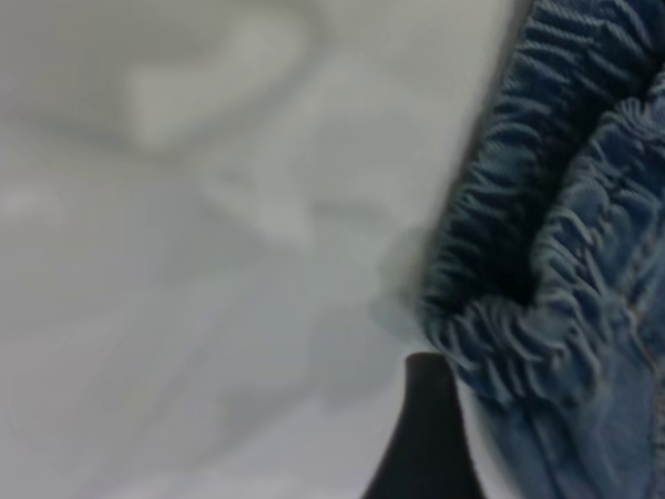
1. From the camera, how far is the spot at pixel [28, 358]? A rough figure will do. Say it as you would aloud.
One hundred fifty-one millimetres
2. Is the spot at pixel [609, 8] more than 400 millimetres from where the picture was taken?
No
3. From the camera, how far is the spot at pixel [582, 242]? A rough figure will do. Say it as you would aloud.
One hundred eighty-one millimetres
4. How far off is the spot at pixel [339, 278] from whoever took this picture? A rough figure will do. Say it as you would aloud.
One hundred eighty-four millimetres
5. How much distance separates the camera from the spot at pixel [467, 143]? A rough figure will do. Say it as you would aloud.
One hundred ninety-two millimetres
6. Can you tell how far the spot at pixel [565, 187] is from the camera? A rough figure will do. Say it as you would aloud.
One hundred seventy-seven millimetres
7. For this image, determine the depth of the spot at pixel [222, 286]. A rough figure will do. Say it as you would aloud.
One hundred sixty-eight millimetres
